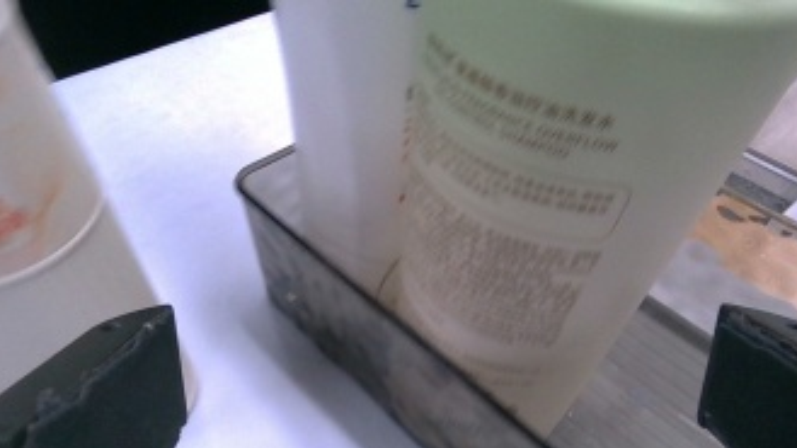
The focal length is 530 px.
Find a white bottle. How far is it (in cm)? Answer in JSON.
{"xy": [592, 102], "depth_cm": 8.9}
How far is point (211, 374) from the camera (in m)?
0.24
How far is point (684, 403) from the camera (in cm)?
24.1
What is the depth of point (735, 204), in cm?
22.2
